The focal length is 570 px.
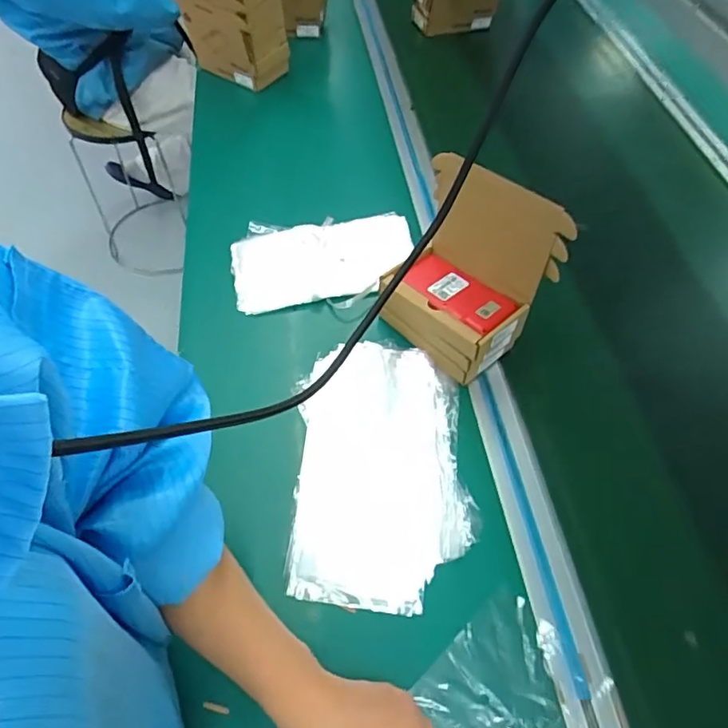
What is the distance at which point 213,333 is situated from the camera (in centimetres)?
64.5

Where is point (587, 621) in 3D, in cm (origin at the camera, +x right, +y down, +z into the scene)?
(18.4, 21.2, 46.6)

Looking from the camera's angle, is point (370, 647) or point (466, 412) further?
point (466, 412)

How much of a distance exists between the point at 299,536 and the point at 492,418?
0.742 feet

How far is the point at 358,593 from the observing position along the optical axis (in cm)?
46.6

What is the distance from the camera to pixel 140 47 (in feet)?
4.263

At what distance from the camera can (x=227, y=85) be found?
0.936 meters

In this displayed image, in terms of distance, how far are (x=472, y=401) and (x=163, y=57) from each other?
123.8 cm

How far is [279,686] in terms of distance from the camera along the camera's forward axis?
1.107 ft

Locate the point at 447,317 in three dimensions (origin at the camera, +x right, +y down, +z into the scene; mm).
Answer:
(80, -45, 544)

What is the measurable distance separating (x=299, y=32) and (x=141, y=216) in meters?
1.168

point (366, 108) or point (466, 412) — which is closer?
point (466, 412)

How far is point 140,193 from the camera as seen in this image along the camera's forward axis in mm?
1897

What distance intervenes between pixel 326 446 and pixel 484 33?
971mm

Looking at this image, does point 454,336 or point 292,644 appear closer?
point 292,644

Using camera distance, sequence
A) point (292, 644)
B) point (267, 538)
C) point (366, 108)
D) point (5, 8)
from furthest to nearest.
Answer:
point (5, 8) > point (366, 108) > point (267, 538) > point (292, 644)

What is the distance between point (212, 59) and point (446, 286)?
0.615 metres

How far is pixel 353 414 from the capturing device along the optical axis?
21.99 inches

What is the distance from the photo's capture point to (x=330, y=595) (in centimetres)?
46.4

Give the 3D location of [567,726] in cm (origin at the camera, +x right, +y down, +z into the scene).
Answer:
(14.9, 26.4, 41.3)

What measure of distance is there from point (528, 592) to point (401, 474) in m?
0.144

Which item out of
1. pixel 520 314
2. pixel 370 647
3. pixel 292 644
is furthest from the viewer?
pixel 520 314

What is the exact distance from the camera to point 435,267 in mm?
606
